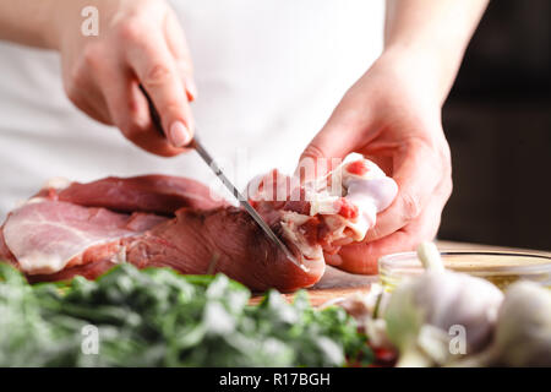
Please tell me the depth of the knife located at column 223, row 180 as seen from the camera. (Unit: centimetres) Approximately 75.2 centimetres
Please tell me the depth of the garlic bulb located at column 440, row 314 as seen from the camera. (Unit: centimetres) Approximately 57.8 centimetres
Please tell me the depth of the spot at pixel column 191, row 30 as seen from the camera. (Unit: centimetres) Approximately 104.5 centimetres
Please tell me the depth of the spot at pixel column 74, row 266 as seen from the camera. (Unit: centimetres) Approximately 79.4 centimetres
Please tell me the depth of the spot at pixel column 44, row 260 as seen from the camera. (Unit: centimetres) Approximately 78.6 centimetres
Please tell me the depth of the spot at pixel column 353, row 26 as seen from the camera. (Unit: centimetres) Approximately 111.1 centimetres
